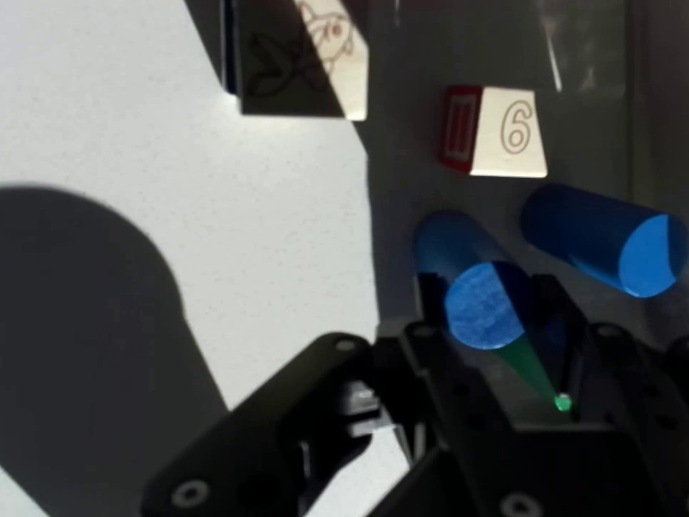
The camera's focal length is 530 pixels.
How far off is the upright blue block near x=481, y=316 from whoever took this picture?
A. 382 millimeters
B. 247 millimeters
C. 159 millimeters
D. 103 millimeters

C. 159 millimeters

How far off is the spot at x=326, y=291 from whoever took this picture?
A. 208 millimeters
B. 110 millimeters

A. 208 millimeters

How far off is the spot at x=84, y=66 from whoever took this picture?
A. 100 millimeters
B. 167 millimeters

B. 167 millimeters

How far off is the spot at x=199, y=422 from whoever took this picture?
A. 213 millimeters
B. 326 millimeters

A. 213 millimeters

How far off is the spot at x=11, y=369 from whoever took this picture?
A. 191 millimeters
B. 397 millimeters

A. 191 millimeters

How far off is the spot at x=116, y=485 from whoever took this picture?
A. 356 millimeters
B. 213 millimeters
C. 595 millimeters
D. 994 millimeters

B. 213 millimeters

